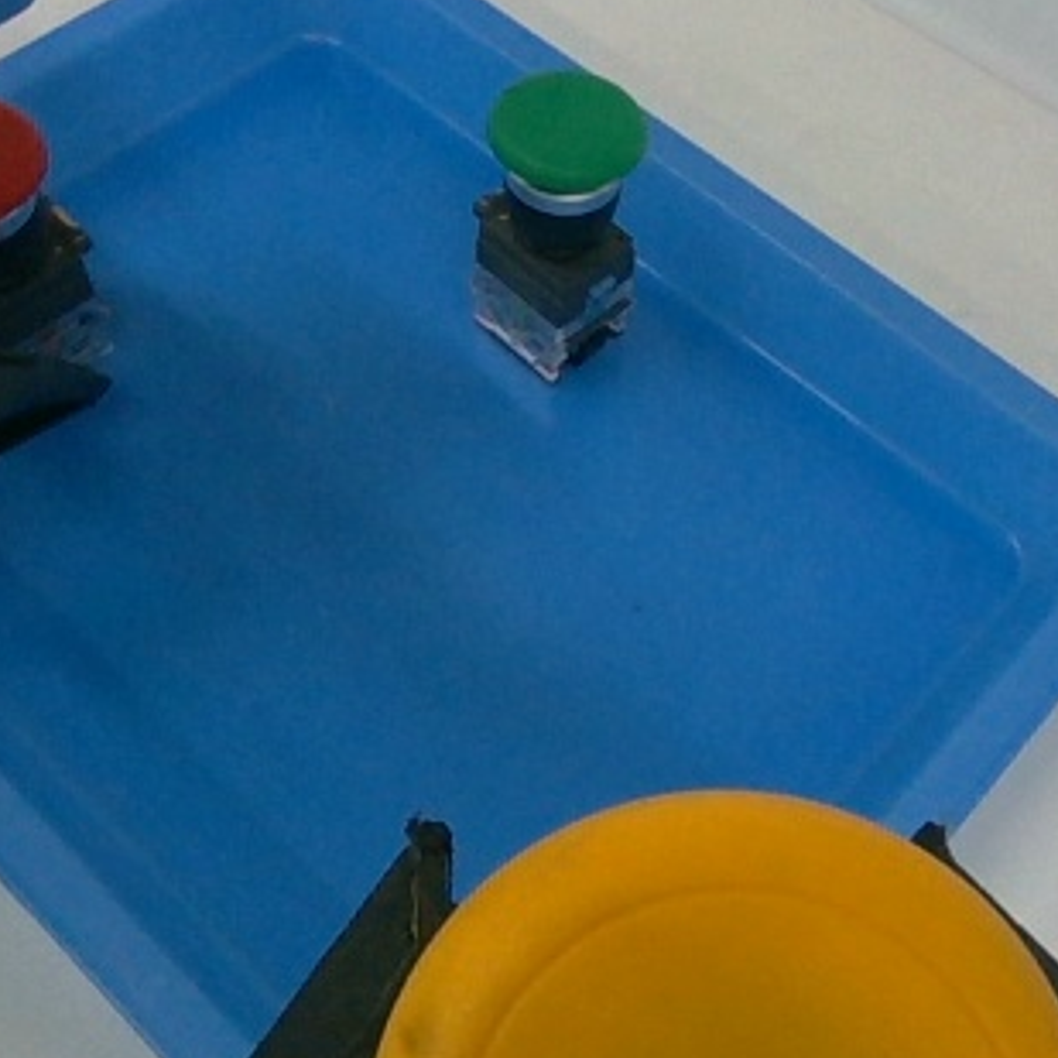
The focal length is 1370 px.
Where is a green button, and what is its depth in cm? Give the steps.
Pixel: (570, 135)
Edges: (491, 133), (645, 133)
Apparent span = 645 - 491 = 154 px
Physical span ≈ 3.6 cm
Depth = focal length · physical span / apparent span = 1370 · 3.6 / 154 = 32.0 cm
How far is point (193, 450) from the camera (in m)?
0.36
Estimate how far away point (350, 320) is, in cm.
38.3
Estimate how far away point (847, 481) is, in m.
0.37
